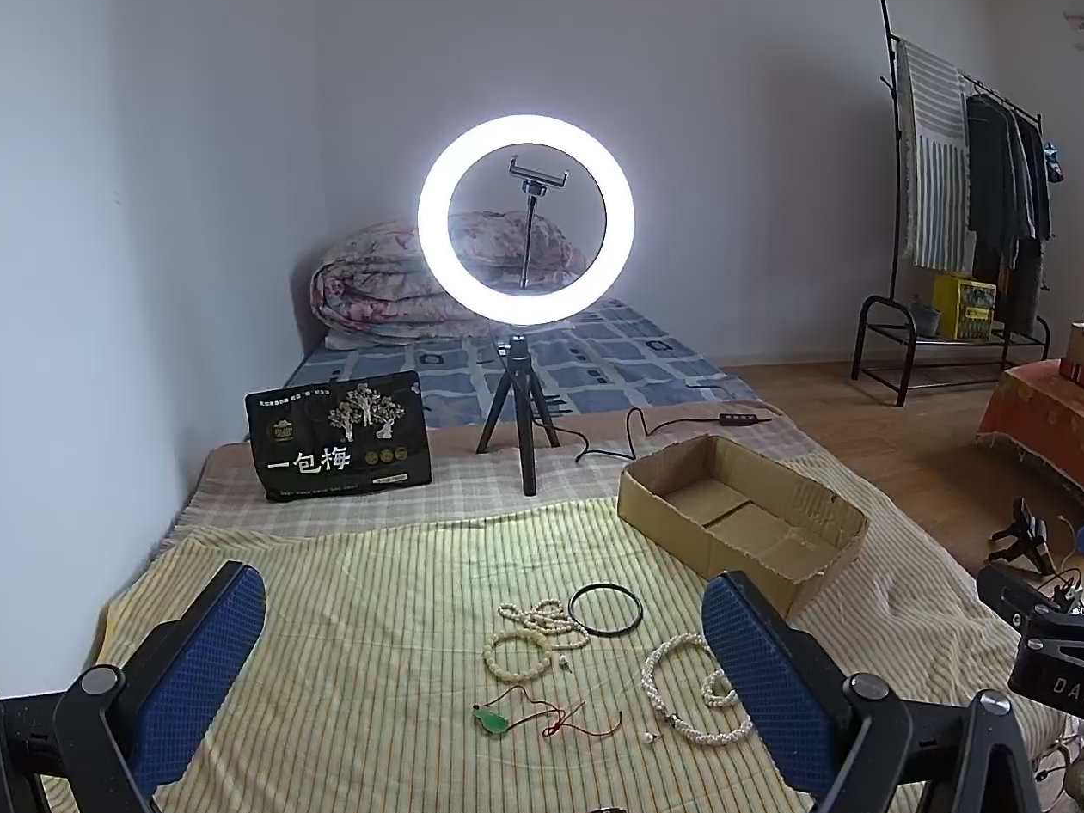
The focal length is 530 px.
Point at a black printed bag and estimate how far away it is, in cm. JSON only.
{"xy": [335, 437], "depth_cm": 67.6}
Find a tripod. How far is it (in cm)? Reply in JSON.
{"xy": [517, 379], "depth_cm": 69.1}
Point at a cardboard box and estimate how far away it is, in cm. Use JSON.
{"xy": [722, 507], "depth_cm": 58.9}
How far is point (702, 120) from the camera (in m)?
1.625
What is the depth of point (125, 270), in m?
0.537
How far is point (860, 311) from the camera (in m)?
1.966
